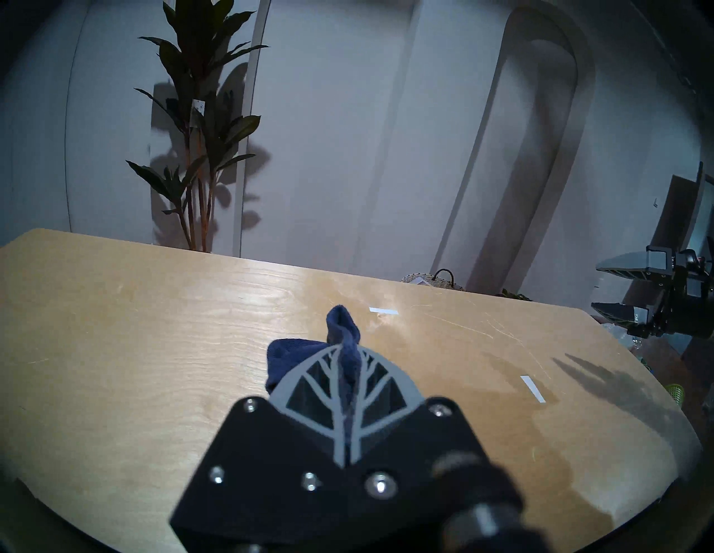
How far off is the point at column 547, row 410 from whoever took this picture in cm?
around 27.9cm
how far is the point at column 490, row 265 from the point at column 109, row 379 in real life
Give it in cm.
around 233.9cm
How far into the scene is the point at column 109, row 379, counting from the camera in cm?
around 20.1cm
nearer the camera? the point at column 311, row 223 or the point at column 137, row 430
the point at column 137, row 430
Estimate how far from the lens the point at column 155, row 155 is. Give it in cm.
around 134.1cm
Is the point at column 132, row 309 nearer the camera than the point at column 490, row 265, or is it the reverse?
the point at column 132, row 309
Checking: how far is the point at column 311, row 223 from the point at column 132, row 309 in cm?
around 157.9cm
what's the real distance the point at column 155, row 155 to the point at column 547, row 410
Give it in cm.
around 187.9cm
